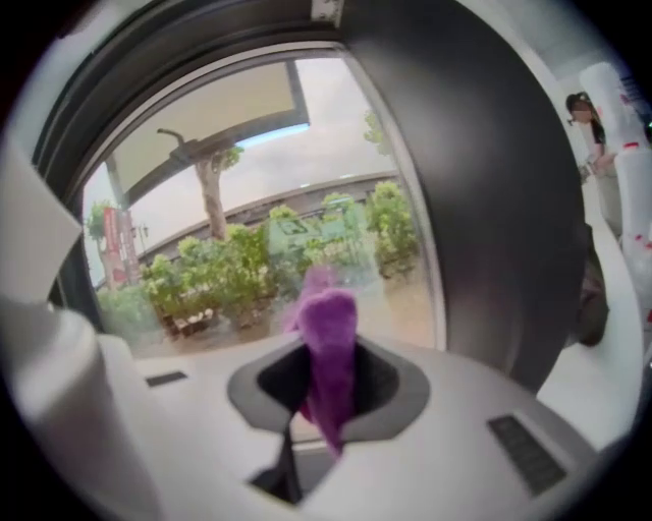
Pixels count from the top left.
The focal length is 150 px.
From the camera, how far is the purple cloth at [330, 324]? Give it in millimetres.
The camera is 89 millimeters from the purple cloth at [330, 324].
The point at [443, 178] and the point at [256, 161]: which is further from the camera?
The point at [256, 161], I'd say.
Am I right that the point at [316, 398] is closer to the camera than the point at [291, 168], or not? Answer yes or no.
Yes.
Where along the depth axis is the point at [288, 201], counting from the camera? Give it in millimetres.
Estimated at 126 millimeters.
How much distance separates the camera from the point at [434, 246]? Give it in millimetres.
Roughly 121 millimeters from the viewpoint.
